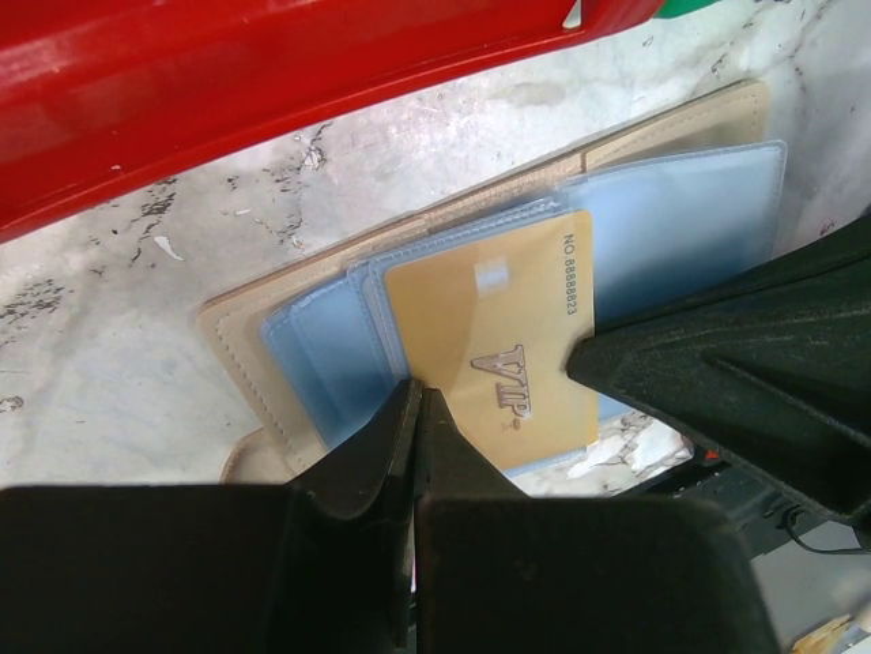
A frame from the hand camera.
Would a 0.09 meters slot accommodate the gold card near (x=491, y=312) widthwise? Yep
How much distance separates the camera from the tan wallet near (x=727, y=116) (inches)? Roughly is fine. About 6 inches
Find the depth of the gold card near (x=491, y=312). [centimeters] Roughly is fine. About 14 centimeters
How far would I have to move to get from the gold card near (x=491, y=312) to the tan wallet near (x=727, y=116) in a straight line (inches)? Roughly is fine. About 3 inches
